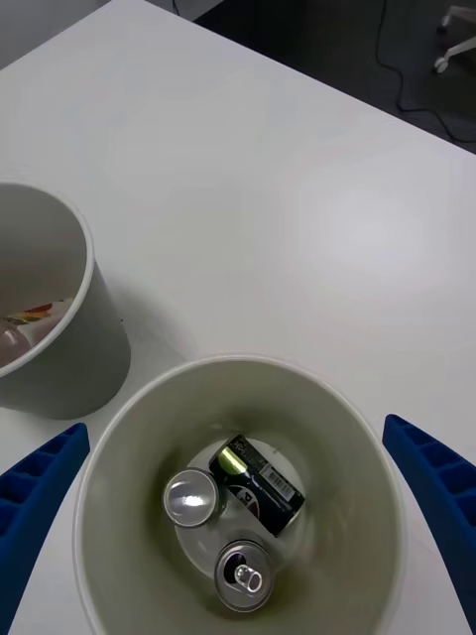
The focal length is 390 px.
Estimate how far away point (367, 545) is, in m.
0.28
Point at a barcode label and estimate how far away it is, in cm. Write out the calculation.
Position in the image: (278, 482)
Edges: (263, 468), (292, 497)
Apparent span = √((292 - 263)² + (497 - 468)²) = 41 px
Physical span ≈ 4.2 cm
Depth = focal length × physical span / apparent span = 390 × 4.2 / 41 = 40.0 cm
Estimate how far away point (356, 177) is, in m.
0.67
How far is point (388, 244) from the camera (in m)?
0.61
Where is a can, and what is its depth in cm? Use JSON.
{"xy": [244, 575], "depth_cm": 33.2}
